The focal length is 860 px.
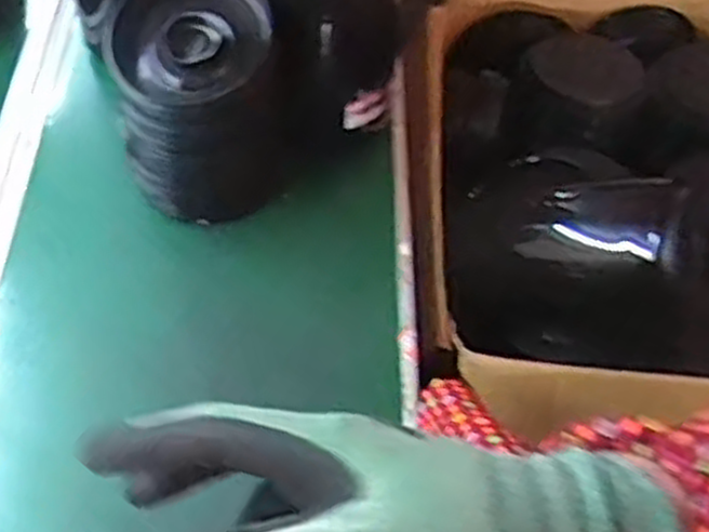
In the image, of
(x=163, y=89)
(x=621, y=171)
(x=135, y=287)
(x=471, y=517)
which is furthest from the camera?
(x=621, y=171)

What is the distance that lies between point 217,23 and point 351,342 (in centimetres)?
27.1

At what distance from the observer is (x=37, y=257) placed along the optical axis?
0.709 metres

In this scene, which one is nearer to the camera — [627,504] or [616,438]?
[627,504]

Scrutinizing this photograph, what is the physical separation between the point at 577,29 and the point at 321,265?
17.68 inches

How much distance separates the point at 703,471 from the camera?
0.955ft

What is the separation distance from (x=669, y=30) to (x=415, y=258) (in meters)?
0.430

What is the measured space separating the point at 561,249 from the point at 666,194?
0.293 ft

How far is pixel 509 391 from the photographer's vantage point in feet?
2.325

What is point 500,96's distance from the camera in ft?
3.012

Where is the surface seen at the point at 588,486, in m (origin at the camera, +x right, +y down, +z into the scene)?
(0.073, 0.070, 0.295)

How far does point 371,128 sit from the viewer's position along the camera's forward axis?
774 millimetres

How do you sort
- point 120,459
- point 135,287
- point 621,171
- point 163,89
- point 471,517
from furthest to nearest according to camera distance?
point 621,171, point 135,287, point 163,89, point 120,459, point 471,517

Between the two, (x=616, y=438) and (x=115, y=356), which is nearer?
(x=616, y=438)

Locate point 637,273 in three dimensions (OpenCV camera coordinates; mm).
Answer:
(214, 5, 710)

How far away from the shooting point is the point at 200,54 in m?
0.624

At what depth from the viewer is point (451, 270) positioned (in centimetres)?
79.6

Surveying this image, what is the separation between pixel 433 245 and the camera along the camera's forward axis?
0.760m

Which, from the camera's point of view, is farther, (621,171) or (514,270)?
(621,171)

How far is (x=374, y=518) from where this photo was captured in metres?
0.273

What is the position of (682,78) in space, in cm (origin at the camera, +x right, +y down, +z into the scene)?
(31.9, -18.8, 91.0)

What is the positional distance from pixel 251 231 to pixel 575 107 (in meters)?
0.372

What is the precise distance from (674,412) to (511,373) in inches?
4.73
